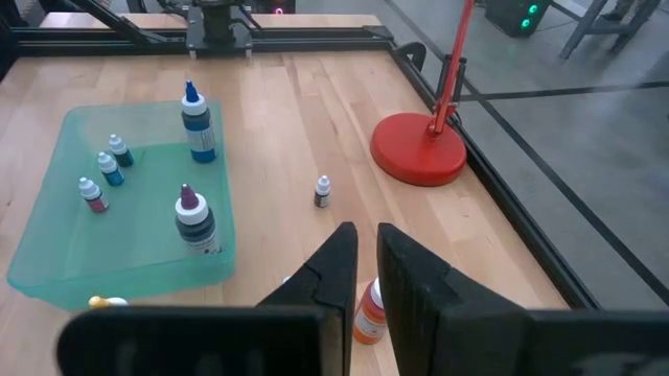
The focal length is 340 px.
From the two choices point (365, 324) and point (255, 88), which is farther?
point (255, 88)

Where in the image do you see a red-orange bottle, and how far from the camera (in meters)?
(368,311), 0.305 meters

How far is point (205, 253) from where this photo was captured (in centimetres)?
35.1

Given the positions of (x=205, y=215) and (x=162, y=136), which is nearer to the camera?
(x=205, y=215)

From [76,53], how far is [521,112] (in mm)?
2627

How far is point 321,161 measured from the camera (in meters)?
0.506

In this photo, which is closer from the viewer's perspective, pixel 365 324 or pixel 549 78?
pixel 365 324

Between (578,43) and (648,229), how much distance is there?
7.040ft

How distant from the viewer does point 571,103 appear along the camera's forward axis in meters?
2.627

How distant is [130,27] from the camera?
615mm

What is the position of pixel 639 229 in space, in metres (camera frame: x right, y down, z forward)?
(1.644, 0.219, 1.803)

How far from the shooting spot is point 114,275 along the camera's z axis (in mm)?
298

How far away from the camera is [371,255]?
404mm

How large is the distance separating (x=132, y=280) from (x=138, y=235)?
0.297 ft

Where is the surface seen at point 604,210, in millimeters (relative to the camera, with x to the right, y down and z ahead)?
(1516, 123, 1872)

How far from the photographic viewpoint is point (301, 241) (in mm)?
406

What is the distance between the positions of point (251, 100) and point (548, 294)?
516 millimetres

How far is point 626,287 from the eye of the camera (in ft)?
5.078
